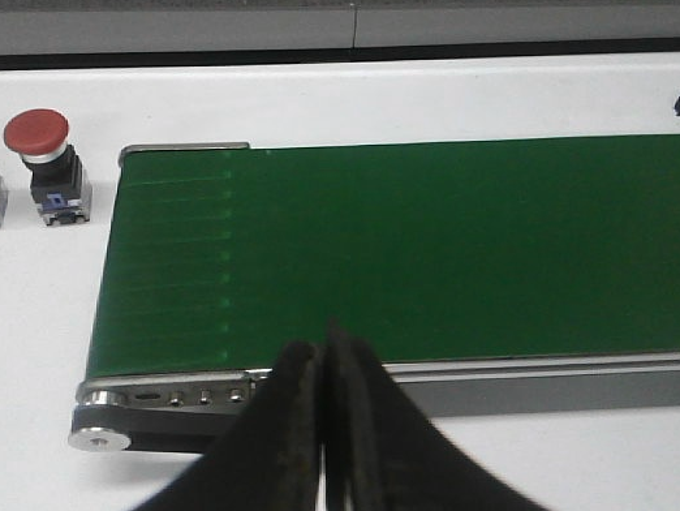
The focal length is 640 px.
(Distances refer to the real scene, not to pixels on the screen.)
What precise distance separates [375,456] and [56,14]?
1.730ft

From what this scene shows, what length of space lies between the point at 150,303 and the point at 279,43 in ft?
1.000

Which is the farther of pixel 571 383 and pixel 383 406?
pixel 571 383

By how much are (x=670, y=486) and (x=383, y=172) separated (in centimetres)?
23.2

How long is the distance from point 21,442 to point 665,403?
361 mm

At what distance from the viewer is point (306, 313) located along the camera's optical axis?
1.079 ft

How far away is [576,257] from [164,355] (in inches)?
8.85

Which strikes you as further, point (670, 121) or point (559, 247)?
point (670, 121)

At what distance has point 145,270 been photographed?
13.39 inches

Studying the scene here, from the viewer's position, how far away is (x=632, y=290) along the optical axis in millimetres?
345

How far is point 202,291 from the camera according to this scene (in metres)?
0.334

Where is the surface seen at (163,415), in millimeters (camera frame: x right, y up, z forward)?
(-83, -75, 300)

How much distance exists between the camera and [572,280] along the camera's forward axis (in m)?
0.347

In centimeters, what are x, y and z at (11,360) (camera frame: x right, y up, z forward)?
(-19.6, -6.2, 38.0)

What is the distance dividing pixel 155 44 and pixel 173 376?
339mm

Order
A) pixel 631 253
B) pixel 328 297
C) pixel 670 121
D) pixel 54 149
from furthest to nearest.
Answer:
pixel 670 121
pixel 54 149
pixel 631 253
pixel 328 297

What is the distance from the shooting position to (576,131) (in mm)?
519

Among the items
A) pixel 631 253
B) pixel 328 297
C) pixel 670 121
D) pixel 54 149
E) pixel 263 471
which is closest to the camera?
pixel 263 471

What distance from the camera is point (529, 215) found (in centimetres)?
37.3

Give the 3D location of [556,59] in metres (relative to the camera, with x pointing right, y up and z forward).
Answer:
(0.192, 0.174, 0.571)

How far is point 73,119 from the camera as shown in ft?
1.651

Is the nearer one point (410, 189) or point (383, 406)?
point (383, 406)

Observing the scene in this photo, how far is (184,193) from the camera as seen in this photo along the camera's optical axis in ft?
1.222
